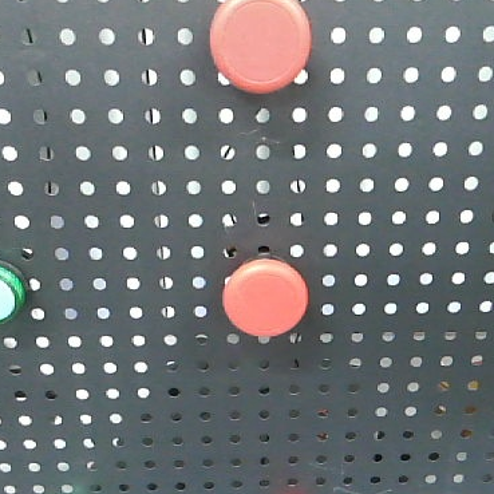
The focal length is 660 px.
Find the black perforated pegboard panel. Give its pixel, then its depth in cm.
(162, 312), 32.5 cm
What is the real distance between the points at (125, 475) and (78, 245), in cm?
13.7
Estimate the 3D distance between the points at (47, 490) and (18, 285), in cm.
13.3
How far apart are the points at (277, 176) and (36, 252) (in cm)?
11.8
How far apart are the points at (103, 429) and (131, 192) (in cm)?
13.3
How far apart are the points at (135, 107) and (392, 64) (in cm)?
11.1
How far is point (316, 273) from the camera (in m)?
0.319
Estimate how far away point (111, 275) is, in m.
0.315
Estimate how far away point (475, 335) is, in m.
0.338
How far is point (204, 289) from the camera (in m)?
0.321
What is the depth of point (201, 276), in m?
0.318
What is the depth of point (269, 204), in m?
0.302
